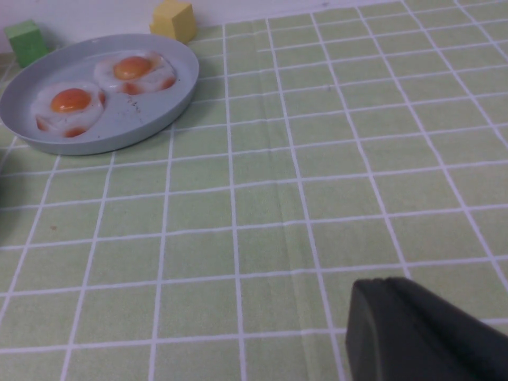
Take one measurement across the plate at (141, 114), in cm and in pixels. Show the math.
True size ~ 18.1 cm
Opposite edges: (2, 120), (198, 70)
Size in pixels = sqrt((198 - 2)**2 + (120 - 70)**2) = 202 px
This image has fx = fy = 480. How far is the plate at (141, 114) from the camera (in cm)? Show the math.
Depth = focal length * true size / size in pixels = 480 * 18.1 / 202 = 43.0 cm
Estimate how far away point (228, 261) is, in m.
0.296
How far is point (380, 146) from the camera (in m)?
0.348
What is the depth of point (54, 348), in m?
0.272
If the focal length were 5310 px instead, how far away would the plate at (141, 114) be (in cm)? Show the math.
Depth = focal length * true size / size in pixels = 5310 * 18.1 / 202 = 475.8 cm
